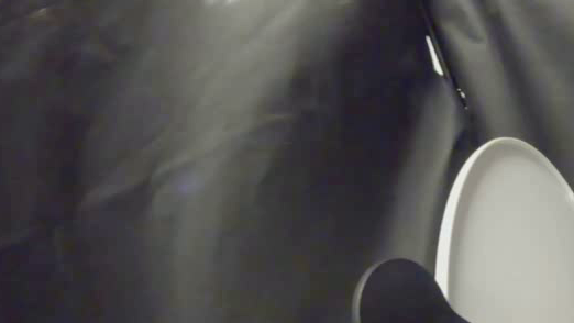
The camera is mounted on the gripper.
The vector from the black cloth wall at (x=187, y=165) to the spot at (x=357, y=235) has a length of 7.7 in.
The estimated depth of the black cloth wall at (x=187, y=165) from the camera is 12.8 in.
The estimated depth of the spot at (x=569, y=33) from the camera is 14.4 in.
The spot at (x=271, y=300) has a depth from the camera of 12.4 in.
Between the spot at (x=429, y=95) and the spot at (x=357, y=235), the object deeper in the scene is the spot at (x=429, y=95).
From the viewpoint of this photo, the spot at (x=398, y=68) is 18.0 in away.
The estimated distance from the spot at (x=569, y=33) to the spot at (x=271, y=300) is 22.0 in.
The spot at (x=384, y=120) lies at roughly 16.4 in from the camera.
